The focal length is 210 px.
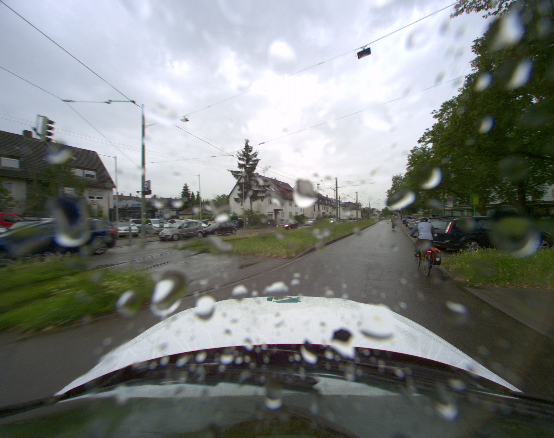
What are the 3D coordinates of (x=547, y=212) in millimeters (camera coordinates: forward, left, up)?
(29159, -37520, 716)

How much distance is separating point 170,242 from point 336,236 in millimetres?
12658

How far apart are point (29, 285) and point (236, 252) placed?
18.9ft

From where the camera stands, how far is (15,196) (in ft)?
82.2

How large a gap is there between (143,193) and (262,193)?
21.0 m

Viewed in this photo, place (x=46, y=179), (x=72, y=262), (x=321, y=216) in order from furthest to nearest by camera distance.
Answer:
(x=321, y=216), (x=46, y=179), (x=72, y=262)

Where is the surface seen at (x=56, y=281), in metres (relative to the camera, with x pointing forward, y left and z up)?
(4.98, 5.39, -1.52)

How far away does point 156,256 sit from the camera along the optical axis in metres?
8.67

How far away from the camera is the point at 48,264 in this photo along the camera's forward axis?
19.8 ft

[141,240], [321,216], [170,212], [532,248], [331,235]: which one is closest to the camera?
[532,248]

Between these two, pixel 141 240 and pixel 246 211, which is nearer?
pixel 141 240

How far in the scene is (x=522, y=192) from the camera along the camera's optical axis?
2230 cm

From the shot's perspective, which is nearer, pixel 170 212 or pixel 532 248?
pixel 532 248

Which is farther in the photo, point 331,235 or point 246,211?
point 246,211

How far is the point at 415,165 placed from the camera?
101 feet

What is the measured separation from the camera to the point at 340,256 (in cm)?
796

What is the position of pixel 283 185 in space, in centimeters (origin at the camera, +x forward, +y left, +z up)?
(5791, -77, 897)

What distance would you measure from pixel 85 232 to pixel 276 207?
38.3m

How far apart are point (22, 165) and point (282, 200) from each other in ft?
135

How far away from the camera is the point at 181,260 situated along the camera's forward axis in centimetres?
767

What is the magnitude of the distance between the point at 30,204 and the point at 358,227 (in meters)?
38.9

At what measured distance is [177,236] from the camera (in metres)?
16.8

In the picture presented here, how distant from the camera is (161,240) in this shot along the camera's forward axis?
56.6ft
